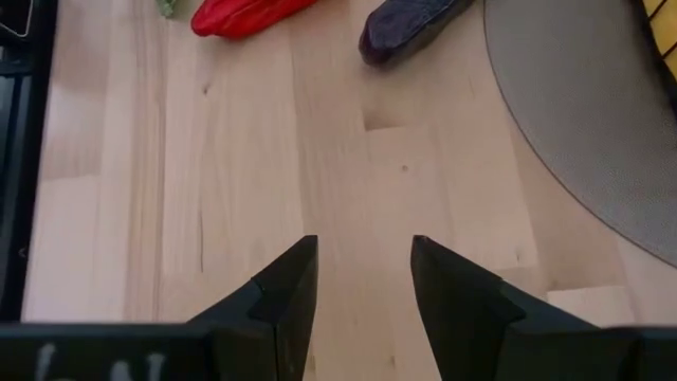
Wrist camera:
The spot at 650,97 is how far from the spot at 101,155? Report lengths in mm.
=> 375 mm
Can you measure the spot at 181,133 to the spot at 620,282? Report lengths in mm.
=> 296 mm
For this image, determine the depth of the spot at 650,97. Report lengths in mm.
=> 222 mm
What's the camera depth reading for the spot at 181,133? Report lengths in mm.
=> 243 mm
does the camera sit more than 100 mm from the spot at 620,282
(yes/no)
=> Yes
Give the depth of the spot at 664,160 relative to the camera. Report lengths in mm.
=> 213 mm
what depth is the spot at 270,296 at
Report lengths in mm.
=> 66 mm
